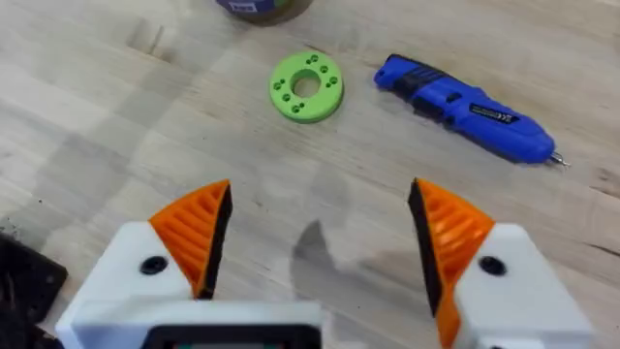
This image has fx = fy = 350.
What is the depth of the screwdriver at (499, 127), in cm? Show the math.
Actual size ~ 23.4 cm
Edges: (382, 66), (566, 163)
Size in pixels = sqrt((566 - 382)**2 + (163 - 66)**2) = 208 px
Distance = focal length * actual size / size in pixels = 350 * 23.4 / 208 = 39.4 cm
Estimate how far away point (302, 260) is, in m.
0.407
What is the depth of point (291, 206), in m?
0.421
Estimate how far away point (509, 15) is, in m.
0.443
